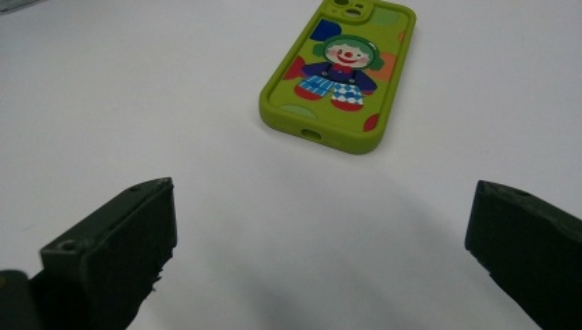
> Give me the depth of the green case near (339, 76).
19.0 centimetres
> please estimate depth for pixel (166, 69)
21.1 centimetres
> So how far away from us is pixel (386, 36) in this picture?
21.7 centimetres
> If you stretched a string from the green case near (339, 76) straight to pixel (476, 70), how long would it be?
10.3 centimetres
> Quick one: depth of pixel (275, 176)?
16.0 centimetres
> depth from camera for pixel (508, 189)
7.9 centimetres
> What is the depth separation between pixel (272, 289) and pixel (118, 187), the farther of the two?
2.9 centimetres
